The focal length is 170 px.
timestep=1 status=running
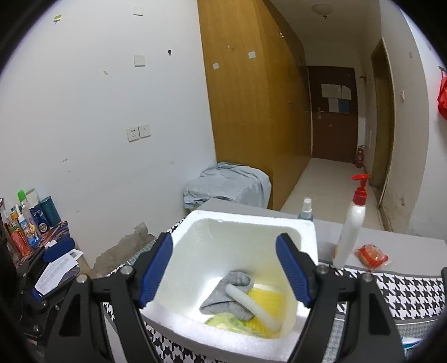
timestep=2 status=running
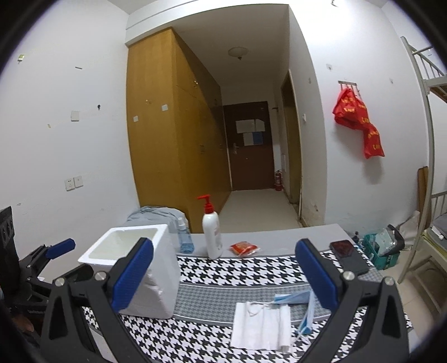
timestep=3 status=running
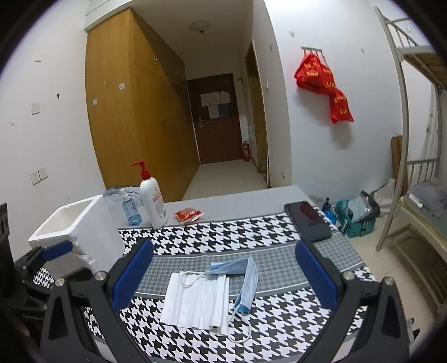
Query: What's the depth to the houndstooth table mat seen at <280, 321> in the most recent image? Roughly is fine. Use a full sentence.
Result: The camera sees the houndstooth table mat seen at <280, 321> in the most recent image at a depth of 19cm.
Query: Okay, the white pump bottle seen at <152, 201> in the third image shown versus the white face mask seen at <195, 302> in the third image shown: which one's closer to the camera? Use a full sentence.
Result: Between the white face mask seen at <195, 302> in the third image shown and the white pump bottle seen at <152, 201> in the third image shown, the nearer to the camera turns out to be the white face mask.
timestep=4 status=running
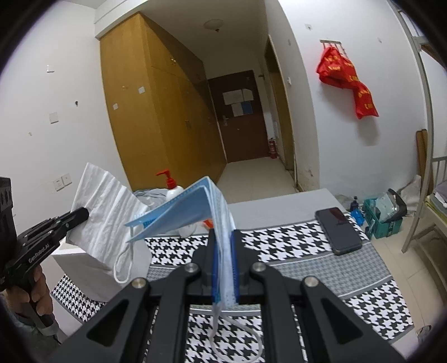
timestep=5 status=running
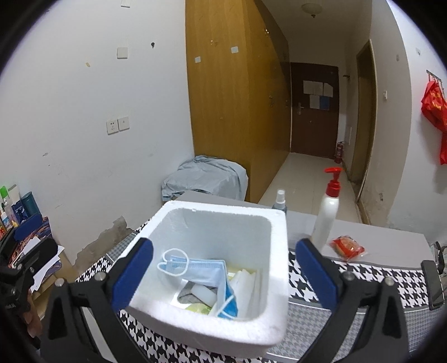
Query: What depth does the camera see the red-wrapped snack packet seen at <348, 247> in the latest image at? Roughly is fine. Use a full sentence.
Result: The range from the camera to the red-wrapped snack packet seen at <348, 247> in the latest image is 30cm.
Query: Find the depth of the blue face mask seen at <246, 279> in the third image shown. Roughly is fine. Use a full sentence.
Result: Looking through the camera, the blue face mask seen at <246, 279> in the third image shown is about 24cm away.
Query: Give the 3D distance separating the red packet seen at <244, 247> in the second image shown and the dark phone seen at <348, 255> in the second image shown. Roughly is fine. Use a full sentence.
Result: The direct distance between the red packet seen at <244, 247> in the second image shown and the dark phone seen at <348, 255> in the second image shown works out to 32cm.
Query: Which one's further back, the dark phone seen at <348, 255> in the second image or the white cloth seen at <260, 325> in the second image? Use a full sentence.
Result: When the dark phone seen at <348, 255> in the second image and the white cloth seen at <260, 325> in the second image are compared by camera distance, the farther is the dark phone.
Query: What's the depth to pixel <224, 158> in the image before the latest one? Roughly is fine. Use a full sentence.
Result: From the look of it, pixel <224, 158> in the image before the latest one is 392cm from the camera.
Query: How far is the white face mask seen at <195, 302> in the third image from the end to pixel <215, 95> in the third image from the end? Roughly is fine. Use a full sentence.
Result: Taking depth into account, the white face mask seen at <195, 302> in the third image from the end and pixel <215, 95> in the third image from the end are 391cm apart.
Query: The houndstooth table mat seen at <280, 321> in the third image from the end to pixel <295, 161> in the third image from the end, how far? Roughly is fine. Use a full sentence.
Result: The real-world distance between the houndstooth table mat seen at <280, 321> in the third image from the end and pixel <295, 161> in the third image from the end is approximately 129cm.
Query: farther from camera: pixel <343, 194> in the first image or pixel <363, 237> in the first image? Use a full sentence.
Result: Between pixel <343, 194> in the first image and pixel <363, 237> in the first image, the object deeper in the scene is pixel <343, 194> in the first image.
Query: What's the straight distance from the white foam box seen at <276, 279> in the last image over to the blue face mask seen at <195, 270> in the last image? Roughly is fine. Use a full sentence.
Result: The white foam box seen at <276, 279> in the last image and the blue face mask seen at <195, 270> in the last image sit about 14cm from each other.
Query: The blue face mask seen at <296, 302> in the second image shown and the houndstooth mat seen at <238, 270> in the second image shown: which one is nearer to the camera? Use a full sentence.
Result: The blue face mask seen at <296, 302> in the second image shown and the houndstooth mat seen at <238, 270> in the second image shown differ in depth, and the closer of them is the blue face mask.
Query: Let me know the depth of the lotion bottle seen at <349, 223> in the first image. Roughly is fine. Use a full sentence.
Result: The image puts the lotion bottle seen at <349, 223> in the first image at a depth of 24cm.
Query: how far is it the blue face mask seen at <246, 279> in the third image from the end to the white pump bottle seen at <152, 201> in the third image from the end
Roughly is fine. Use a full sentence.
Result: Between the blue face mask seen at <246, 279> in the third image from the end and the white pump bottle seen at <152, 201> in the third image from the end, the distance is 33cm.
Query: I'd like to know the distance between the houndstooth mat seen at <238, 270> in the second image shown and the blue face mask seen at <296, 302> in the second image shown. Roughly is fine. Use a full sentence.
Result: The direct distance between the houndstooth mat seen at <238, 270> in the second image shown and the blue face mask seen at <296, 302> in the second image shown works out to 19cm.
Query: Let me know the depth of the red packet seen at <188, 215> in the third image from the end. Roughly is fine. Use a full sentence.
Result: The camera sees the red packet seen at <188, 215> in the third image from the end at a depth of 47cm.
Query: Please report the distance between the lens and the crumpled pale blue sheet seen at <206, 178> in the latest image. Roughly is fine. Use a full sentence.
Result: The depth of the crumpled pale blue sheet seen at <206, 178> in the latest image is 130cm.
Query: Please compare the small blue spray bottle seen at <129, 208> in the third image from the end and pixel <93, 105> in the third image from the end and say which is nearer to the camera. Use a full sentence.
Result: Looking at the small blue spray bottle seen at <129, 208> in the third image from the end and pixel <93, 105> in the third image from the end, the camera sits closer to the small blue spray bottle seen at <129, 208> in the third image from the end.
